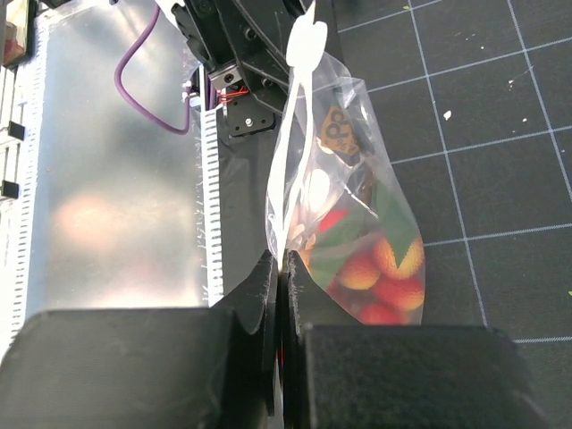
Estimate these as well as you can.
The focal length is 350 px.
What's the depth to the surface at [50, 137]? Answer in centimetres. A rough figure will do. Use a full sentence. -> The surface at [50, 137] lies at roughly 62 centimetres from the camera.
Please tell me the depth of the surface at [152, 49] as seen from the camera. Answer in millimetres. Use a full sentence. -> The surface at [152, 49] is at a depth of 592 millimetres.
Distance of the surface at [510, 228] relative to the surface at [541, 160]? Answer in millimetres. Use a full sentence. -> From the surface at [541, 160] to the surface at [510, 228] it is 81 millimetres.
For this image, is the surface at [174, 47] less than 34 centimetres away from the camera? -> nope
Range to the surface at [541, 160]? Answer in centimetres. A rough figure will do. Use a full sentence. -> The estimated depth of the surface at [541, 160] from the camera is 37 centimetres.
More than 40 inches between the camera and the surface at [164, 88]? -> nope
